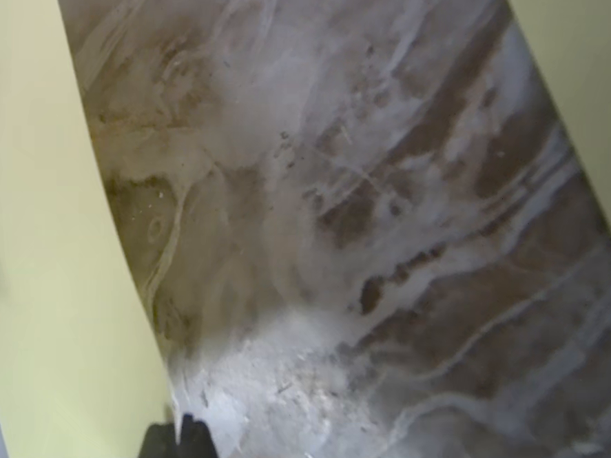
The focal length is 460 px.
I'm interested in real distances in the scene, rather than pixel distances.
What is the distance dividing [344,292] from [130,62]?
91 mm

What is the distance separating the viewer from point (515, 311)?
120mm

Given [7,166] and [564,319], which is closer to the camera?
[564,319]

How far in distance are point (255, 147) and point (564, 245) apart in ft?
0.234

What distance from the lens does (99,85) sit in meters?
0.141

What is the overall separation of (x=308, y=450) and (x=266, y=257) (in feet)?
0.166

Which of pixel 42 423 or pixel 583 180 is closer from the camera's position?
pixel 583 180

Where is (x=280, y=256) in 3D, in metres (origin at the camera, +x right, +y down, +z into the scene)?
(-0.008, 0.007, 0.133)

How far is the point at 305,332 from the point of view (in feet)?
0.440

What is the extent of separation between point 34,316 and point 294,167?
0.368ft

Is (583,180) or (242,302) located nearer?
(583,180)

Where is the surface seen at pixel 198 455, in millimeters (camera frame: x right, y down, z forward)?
(-20, 37, 84)

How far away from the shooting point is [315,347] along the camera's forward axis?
13.4cm

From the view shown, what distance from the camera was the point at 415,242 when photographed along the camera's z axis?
0.403 feet

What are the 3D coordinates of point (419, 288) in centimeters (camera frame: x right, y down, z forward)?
(2.5, 1.3, 12.4)

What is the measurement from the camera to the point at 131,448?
15.6 centimetres

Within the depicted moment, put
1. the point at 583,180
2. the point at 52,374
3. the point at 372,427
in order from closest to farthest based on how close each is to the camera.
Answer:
the point at 583,180 → the point at 372,427 → the point at 52,374

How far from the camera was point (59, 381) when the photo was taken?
16.1cm

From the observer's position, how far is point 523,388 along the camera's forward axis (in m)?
0.122

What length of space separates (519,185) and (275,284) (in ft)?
0.201

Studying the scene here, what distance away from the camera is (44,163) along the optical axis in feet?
0.457

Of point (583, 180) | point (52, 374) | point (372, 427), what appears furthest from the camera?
point (52, 374)

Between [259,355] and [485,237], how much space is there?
0.065 metres
